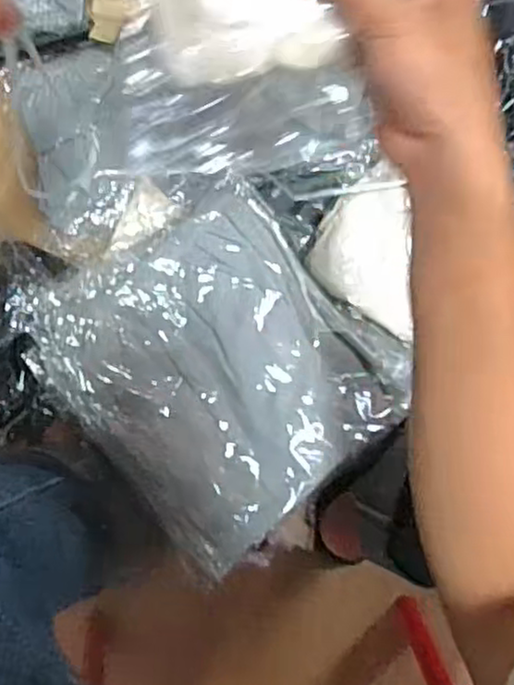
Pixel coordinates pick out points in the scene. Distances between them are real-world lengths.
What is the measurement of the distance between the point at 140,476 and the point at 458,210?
1.183 feet

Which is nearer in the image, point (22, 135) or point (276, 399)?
point (276, 399)

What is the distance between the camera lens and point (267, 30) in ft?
1.138

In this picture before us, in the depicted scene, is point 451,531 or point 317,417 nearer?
point 451,531

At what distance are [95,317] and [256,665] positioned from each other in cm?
46.7

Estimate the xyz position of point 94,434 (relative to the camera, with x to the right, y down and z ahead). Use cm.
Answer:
(-14.0, 7.7, 59.3)

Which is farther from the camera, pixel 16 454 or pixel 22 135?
pixel 22 135

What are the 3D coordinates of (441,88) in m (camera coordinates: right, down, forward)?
(0.085, -0.118, 0.319)

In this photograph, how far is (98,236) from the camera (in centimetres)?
79.1

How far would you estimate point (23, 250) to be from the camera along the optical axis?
70.5 cm

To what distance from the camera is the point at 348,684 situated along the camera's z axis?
2.641 ft

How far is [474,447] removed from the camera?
376mm

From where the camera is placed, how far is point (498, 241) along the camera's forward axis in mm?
344

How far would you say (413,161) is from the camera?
35.2 cm

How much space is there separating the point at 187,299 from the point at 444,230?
0.282 meters

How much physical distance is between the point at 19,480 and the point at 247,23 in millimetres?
350

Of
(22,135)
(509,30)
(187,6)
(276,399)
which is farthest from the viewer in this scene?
(22,135)

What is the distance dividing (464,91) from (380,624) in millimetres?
630

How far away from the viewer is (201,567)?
1.908 ft

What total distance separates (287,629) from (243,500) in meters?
0.309

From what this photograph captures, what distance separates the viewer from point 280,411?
0.582m

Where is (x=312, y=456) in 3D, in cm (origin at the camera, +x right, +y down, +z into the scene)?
(4.2, 8.9, 57.7)

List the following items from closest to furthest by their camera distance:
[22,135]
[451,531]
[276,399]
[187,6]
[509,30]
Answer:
[187,6], [451,531], [276,399], [509,30], [22,135]
